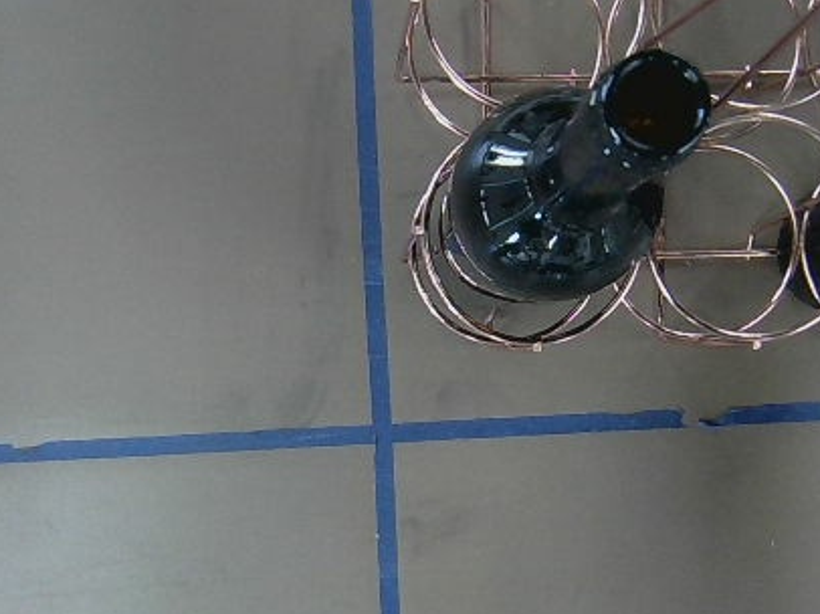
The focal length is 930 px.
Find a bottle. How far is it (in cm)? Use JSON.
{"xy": [556, 182], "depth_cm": 27.4}
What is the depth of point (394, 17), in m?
0.464
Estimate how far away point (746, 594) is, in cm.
48.4
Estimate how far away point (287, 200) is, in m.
0.469
